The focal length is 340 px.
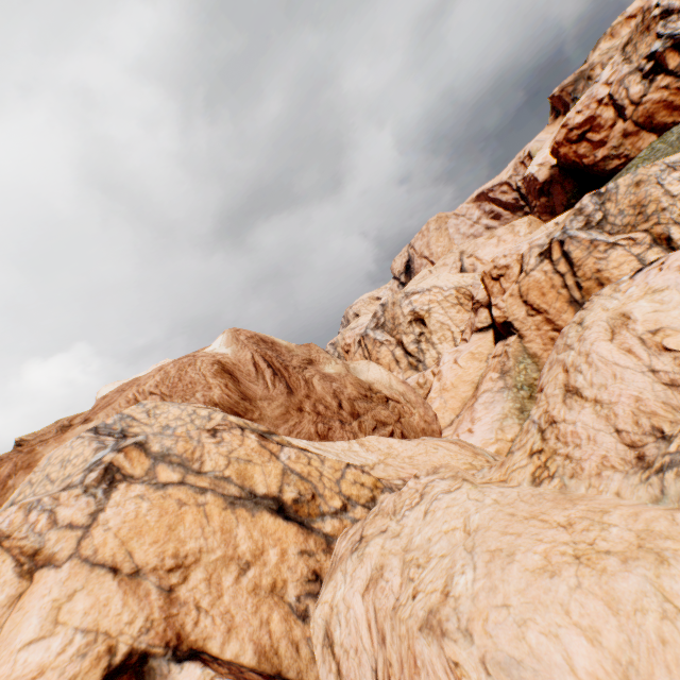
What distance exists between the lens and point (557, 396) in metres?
5.95

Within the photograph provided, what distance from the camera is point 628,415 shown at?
4785mm

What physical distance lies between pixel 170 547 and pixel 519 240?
5664 centimetres

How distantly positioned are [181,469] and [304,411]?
7296mm

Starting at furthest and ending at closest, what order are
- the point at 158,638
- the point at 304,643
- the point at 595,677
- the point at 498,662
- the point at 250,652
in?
the point at 304,643, the point at 250,652, the point at 158,638, the point at 498,662, the point at 595,677

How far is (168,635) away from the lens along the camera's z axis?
496 cm

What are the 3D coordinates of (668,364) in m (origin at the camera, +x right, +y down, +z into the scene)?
(4.56, 0.35, 4.72)

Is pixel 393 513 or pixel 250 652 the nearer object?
pixel 250 652

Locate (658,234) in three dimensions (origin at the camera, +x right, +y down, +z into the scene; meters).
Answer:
(15.00, -4.98, 16.03)

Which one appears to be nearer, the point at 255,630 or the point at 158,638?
the point at 158,638

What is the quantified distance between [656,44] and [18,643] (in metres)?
69.3

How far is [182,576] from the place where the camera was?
5.79 m

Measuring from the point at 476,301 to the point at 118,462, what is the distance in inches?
1126

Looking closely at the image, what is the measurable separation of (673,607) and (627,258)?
1914 cm

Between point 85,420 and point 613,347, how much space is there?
1627cm

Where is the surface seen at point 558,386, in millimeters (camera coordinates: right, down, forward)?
(3871, 819, 6027)

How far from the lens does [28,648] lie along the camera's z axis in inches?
173

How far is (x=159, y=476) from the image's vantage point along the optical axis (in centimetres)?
725

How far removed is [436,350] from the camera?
38438 millimetres

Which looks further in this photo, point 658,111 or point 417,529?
point 658,111

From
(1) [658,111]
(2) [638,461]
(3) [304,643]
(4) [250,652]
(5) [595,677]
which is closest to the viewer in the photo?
(5) [595,677]

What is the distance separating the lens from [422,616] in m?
4.01

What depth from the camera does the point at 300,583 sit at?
261 inches
